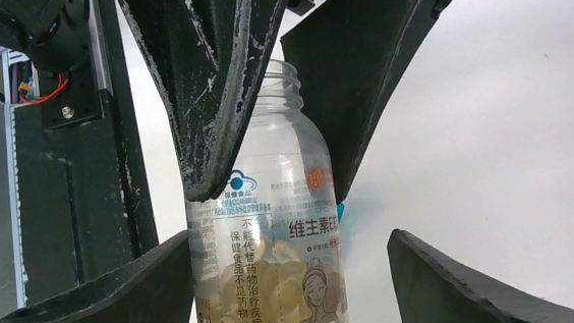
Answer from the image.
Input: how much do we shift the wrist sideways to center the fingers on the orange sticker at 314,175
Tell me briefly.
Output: About 0.7 centimetres to the right.
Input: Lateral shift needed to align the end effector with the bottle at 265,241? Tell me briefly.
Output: Around 0.8 centimetres to the left.
